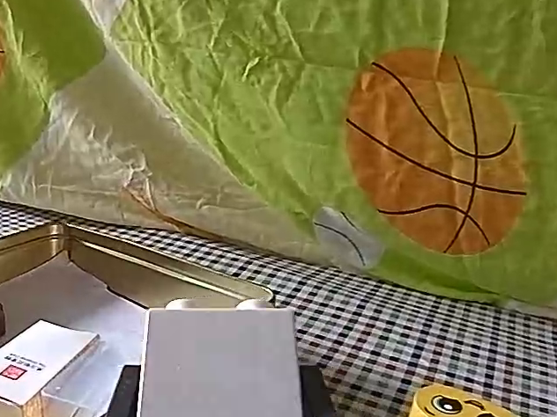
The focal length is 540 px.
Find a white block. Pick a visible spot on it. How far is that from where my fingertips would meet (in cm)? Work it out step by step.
Where the fingertips would meet: pixel (220, 390), depth ~ 12.9 cm
White block: pixel (221, 391), depth ~ 10.0 cm
Forward = object depth - fingertip depth = 10.0 - 12.9 = -2.9 cm
Right of the fingertips ~ 0.0 cm
Down from the fingertips ~ -0.8 cm
Total distance = sqrt(forward**2 + right**2 + down**2) = sqrt((-2.9)**2 + 0.0**2 + (-0.8)**2) = 3.0 cm
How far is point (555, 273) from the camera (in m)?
0.381
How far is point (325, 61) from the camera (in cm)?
40.9
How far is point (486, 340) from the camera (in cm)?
37.6
